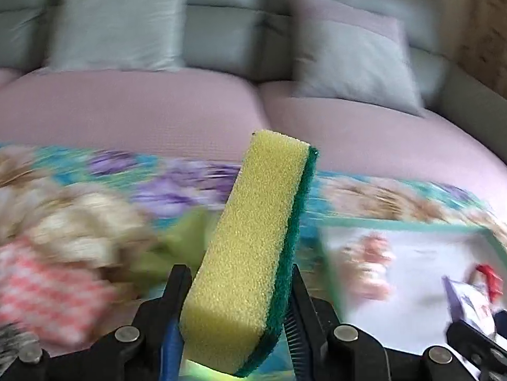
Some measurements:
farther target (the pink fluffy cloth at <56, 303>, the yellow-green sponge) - the pink fluffy cloth
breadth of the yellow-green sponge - 27 mm
